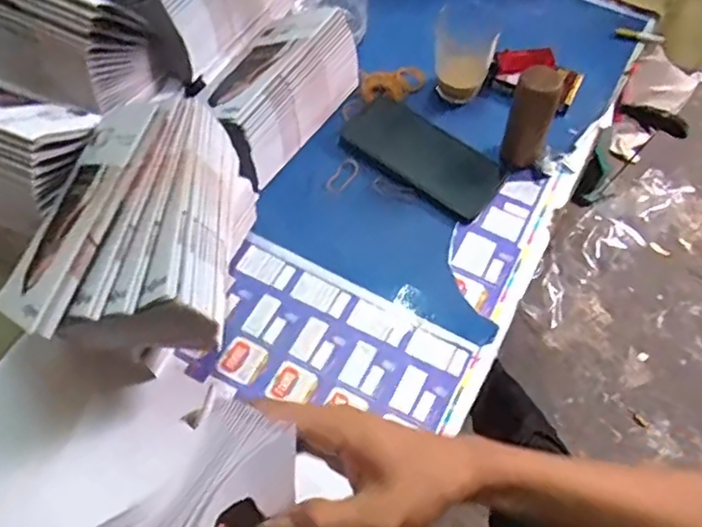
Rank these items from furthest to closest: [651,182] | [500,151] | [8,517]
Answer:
[651,182], [500,151], [8,517]

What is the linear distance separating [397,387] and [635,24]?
542 millimetres

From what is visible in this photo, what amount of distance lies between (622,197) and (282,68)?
120.6cm

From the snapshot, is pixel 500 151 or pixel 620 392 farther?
pixel 620 392

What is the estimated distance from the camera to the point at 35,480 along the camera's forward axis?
0.500 m

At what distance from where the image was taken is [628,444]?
4.252ft

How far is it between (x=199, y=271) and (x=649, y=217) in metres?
1.405

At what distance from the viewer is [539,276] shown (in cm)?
144.7

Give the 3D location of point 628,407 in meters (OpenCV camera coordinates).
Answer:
(0.604, 0.313, 1.316)

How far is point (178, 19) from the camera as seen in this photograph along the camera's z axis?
1.877 ft

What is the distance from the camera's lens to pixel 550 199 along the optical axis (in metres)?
0.613

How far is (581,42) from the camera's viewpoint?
74.8 cm

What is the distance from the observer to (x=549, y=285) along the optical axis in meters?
1.436

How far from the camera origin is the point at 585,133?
0.654 metres

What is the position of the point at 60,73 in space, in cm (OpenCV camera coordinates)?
(-24.6, -16.1, 53.8)

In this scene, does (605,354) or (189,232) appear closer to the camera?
(189,232)

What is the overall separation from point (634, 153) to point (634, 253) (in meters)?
0.362

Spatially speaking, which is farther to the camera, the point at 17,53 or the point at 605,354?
the point at 605,354

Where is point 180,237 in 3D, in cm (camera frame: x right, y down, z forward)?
(-11.7, -1.8, 43.2)

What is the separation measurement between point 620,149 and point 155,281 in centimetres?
155.1

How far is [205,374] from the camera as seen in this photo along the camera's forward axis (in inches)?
20.71

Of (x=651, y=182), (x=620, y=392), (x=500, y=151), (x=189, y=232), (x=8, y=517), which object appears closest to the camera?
(x=189, y=232)

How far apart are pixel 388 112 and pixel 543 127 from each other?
0.167m
